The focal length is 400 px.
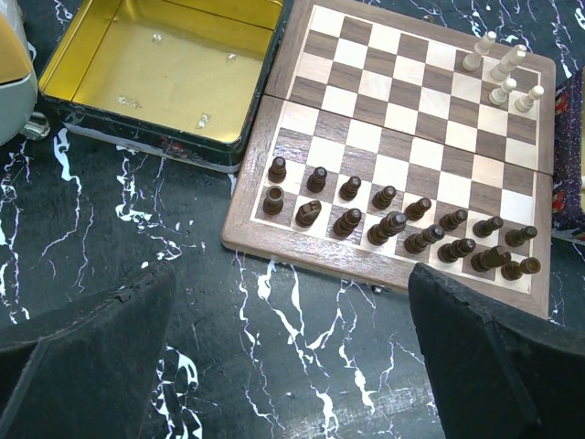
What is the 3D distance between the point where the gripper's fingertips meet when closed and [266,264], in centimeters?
19.8

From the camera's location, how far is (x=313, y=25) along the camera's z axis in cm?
39.8

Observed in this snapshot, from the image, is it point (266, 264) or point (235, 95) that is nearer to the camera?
point (266, 264)

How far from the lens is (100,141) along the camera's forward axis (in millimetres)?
362

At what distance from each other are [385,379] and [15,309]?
30.4 centimetres

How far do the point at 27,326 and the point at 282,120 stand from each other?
0.30m

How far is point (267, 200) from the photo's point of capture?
31.3cm

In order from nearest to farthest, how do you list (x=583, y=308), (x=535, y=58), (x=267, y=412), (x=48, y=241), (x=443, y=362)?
(x=443, y=362) < (x=267, y=412) < (x=48, y=241) < (x=583, y=308) < (x=535, y=58)

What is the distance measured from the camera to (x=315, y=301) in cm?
34.0

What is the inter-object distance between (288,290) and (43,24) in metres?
0.36

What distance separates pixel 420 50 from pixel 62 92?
345 millimetres

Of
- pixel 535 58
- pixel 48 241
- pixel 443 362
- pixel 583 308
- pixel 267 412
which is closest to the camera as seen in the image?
pixel 443 362

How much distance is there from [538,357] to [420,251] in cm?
27.1

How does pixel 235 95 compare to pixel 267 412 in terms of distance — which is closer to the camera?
pixel 267 412

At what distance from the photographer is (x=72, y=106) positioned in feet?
1.04

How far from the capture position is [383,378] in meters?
0.33

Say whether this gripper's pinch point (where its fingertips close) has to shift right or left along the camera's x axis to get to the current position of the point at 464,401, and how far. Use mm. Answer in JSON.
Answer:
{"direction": "right", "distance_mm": 44}

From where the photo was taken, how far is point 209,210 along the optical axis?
35.4 cm

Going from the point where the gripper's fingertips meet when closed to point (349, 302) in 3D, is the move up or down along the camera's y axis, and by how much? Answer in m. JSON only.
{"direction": "down", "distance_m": 0.053}

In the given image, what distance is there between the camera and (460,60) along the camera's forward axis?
0.41 meters

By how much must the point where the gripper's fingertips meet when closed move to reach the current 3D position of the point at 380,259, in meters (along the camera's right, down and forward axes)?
(0.075, 0.014, 0.184)

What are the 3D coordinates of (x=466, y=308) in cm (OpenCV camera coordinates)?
(4.4, 2.2, 9.8)

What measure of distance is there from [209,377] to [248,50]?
1.029 ft

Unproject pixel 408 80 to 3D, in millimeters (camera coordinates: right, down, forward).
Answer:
(115, -137, 391)

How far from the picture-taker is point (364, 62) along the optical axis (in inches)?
15.41

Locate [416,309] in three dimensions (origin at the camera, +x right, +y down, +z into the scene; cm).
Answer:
(4.4, 3.2, 13.9)

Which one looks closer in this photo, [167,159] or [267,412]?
[267,412]
